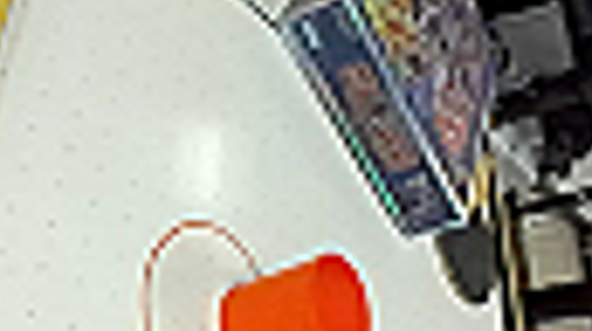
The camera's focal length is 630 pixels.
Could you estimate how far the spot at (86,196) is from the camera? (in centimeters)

36.7 cm

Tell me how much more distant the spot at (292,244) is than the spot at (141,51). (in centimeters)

8.2 cm

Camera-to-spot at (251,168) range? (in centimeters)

51.0 cm

